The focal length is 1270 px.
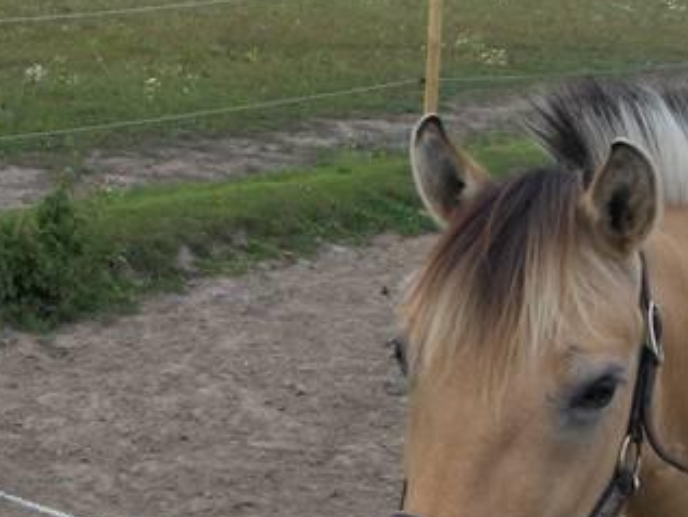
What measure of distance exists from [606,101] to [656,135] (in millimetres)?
121

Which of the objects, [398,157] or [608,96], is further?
[398,157]

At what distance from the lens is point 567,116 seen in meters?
2.55

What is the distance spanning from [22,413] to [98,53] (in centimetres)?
875

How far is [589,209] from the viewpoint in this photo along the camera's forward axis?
2.06 m

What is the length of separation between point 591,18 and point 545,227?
19556 mm

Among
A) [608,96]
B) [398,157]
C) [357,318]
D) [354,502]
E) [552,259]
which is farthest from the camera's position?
[398,157]

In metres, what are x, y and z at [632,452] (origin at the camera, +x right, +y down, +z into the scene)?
(0.48, 0.32, 2.09)

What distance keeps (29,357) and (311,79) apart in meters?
7.72

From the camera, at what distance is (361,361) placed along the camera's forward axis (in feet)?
22.4

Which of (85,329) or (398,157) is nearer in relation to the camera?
(85,329)

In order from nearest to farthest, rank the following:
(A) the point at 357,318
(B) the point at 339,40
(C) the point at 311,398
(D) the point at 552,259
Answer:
(D) the point at 552,259 → (C) the point at 311,398 → (A) the point at 357,318 → (B) the point at 339,40

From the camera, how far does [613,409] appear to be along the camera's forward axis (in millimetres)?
2039

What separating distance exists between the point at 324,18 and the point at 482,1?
4.83 metres

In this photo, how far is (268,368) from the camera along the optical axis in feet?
21.8

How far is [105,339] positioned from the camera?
6909 mm

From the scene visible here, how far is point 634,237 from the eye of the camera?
2059mm

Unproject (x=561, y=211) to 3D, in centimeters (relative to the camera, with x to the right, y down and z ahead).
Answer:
(35, -7, 208)

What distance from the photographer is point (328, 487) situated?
5370 millimetres

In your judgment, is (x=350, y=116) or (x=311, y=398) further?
(x=350, y=116)

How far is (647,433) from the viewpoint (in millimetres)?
2109

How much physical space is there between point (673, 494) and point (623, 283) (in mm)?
493

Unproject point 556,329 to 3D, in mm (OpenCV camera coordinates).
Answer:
(329, 110, 1968)
